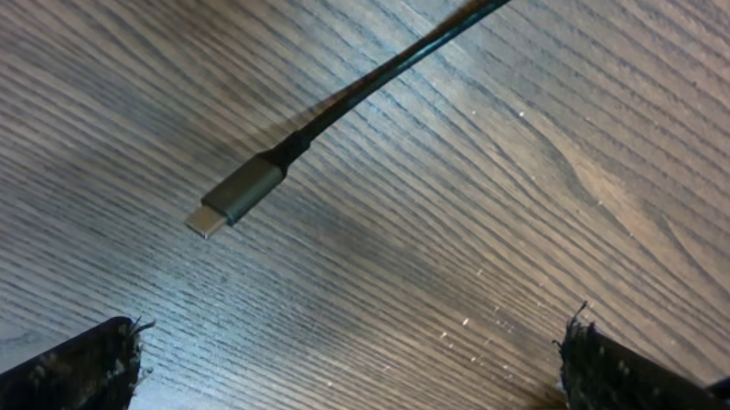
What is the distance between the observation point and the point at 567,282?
0.192 metres

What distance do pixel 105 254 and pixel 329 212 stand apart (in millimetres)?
78

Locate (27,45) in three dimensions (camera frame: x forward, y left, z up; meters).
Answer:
(0.126, 0.100, 0.048)

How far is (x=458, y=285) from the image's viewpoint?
18.1cm

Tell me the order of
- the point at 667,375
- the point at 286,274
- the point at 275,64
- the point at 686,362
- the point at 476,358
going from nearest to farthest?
the point at 667,375
the point at 275,64
the point at 286,274
the point at 476,358
the point at 686,362

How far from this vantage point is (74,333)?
154 millimetres

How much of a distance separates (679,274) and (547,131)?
0.103 metres

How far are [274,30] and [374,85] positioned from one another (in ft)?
0.123

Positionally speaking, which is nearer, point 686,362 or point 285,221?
point 285,221

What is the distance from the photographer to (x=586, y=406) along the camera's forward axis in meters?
0.090

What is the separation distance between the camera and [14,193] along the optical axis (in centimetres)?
13.7

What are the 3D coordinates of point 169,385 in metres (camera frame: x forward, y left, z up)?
(0.167, 0.075, -0.069)

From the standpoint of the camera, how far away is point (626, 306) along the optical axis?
0.203m

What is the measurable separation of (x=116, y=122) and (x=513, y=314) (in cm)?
17.0

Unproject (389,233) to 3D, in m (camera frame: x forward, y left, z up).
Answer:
(0.168, -0.009, -0.011)

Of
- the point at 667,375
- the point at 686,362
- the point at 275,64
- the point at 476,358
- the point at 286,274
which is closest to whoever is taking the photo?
the point at 667,375

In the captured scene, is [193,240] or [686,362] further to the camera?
[686,362]

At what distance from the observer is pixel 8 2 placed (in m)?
0.122

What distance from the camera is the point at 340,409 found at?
187mm

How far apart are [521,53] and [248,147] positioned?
0.103 m

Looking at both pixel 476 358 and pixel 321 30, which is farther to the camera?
pixel 476 358

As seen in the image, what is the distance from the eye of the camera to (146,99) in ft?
0.449

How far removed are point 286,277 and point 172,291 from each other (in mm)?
41
